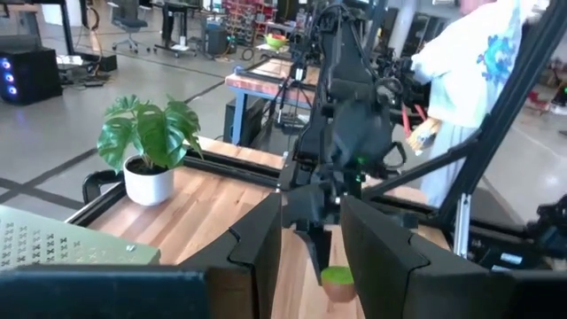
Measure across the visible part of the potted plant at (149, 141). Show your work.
Physical span ≈ 18.1 cm
Endpoints: (122, 169), (186, 105)
Apparent span = √((186 − 122)² + (169 − 105)²) = 91 px
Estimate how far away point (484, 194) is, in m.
2.678
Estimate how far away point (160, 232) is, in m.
0.539
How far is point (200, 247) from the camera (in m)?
0.525
